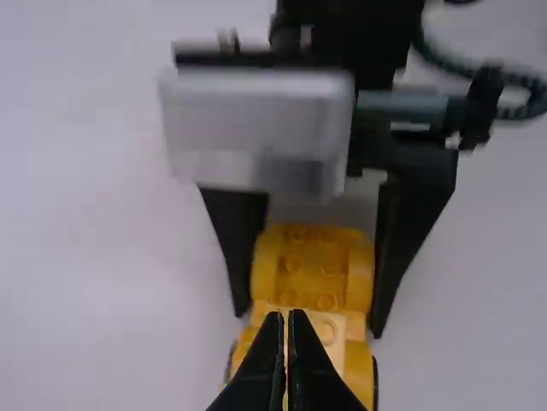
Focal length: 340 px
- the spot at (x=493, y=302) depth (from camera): 16.2 centimeters
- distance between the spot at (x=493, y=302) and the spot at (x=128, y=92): 27.5 centimeters
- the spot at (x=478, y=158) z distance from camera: 20.6 centimeters
